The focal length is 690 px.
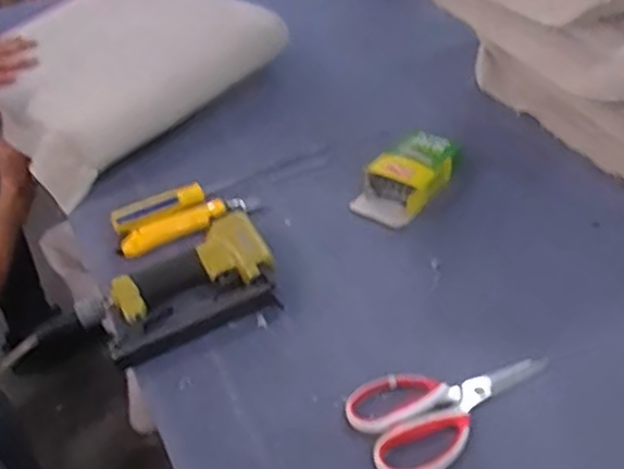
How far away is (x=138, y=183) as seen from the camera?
3.102 feet

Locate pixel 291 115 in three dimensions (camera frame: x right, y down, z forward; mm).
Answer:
(-30, -177, 1027)

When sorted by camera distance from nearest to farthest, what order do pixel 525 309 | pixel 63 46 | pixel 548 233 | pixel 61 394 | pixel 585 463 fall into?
pixel 585 463
pixel 525 309
pixel 548 233
pixel 63 46
pixel 61 394

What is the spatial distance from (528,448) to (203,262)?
1.240ft

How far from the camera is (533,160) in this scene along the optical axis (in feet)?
3.021

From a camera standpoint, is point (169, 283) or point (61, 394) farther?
point (61, 394)

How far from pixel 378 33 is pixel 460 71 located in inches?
7.14

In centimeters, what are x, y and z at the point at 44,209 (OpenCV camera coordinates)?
(-44.5, -4.1, 113.3)

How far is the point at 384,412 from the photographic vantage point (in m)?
0.626

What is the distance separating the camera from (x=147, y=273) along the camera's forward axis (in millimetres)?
789

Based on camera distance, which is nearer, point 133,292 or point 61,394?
point 133,292

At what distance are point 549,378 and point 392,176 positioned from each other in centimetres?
31.7

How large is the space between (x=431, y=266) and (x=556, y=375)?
0.186 meters

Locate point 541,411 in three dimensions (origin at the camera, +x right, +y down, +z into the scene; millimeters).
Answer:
(213, 164, 648)

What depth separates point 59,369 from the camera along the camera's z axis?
171.5 centimetres

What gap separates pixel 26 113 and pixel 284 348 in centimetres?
64.3

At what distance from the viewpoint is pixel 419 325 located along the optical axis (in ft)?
2.360

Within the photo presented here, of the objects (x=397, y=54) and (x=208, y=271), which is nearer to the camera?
(x=208, y=271)

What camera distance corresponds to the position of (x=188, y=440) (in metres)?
0.641

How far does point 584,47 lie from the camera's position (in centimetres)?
75.9

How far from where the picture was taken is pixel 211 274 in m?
0.754

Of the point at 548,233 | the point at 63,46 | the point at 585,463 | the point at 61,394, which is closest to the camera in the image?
the point at 585,463

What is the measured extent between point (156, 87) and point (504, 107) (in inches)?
21.52
